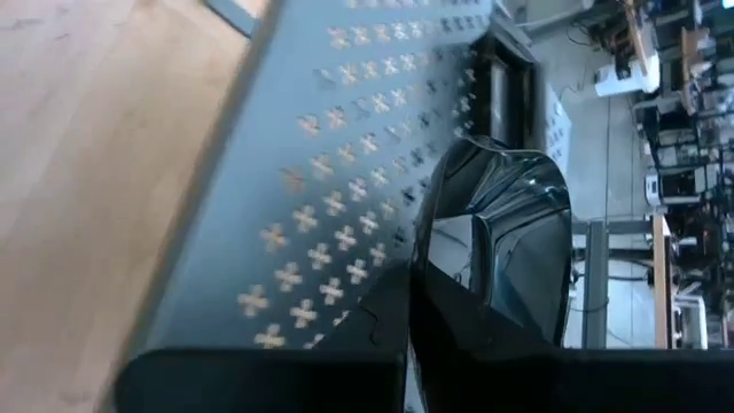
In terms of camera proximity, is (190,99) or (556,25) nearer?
(190,99)

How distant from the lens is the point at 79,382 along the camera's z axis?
18.6cm

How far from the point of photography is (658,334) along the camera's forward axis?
1.882m

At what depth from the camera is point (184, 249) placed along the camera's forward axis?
0.269 ft

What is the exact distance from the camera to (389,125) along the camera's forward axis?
0.132 m

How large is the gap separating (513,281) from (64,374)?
0.214 m

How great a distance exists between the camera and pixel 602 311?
206.9 centimetres

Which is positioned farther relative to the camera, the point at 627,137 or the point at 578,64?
the point at 627,137

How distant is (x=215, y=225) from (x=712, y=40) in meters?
6.153

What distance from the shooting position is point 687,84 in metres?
4.558

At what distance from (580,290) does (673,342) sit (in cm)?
51.4

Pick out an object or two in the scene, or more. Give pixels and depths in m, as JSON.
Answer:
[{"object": "plate", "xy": [506, 219], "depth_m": 0.130}]

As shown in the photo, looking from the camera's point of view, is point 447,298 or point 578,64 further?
point 578,64

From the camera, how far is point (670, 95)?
474.8 cm

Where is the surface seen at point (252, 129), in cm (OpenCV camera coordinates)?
(-2.9, -2.0, 9.3)

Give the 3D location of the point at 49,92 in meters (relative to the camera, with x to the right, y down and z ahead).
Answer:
(-0.158, -0.058, 0.183)

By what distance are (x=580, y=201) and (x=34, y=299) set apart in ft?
12.706

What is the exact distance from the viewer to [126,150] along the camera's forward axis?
0.206 meters
